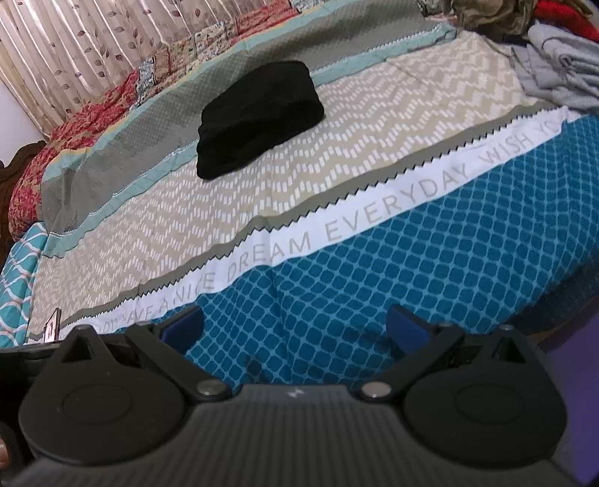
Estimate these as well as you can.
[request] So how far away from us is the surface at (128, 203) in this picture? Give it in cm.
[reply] About 51.0 centimeters.
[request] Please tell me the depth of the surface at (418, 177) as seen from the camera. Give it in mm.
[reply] The camera is 219 millimeters from the surface at (418, 177).
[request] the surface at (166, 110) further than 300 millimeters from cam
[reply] yes
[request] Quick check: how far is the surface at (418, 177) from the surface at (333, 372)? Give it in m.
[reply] The distance is about 0.168 meters.
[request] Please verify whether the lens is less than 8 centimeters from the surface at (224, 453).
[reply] yes
